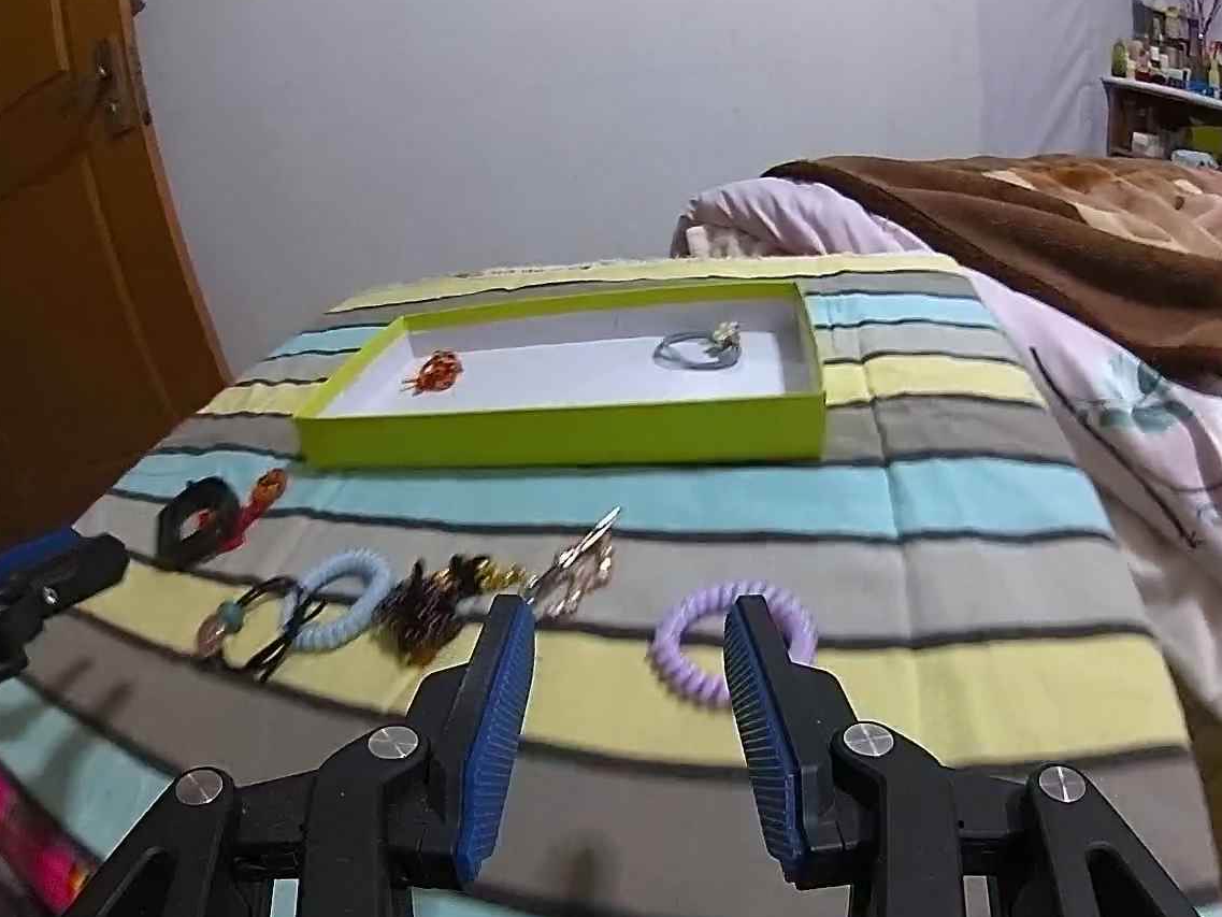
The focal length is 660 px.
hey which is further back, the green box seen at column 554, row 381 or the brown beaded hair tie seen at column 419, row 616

the green box

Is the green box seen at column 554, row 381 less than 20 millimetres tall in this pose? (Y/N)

N

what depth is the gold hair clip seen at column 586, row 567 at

254 millimetres

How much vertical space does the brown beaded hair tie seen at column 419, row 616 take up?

15 millimetres

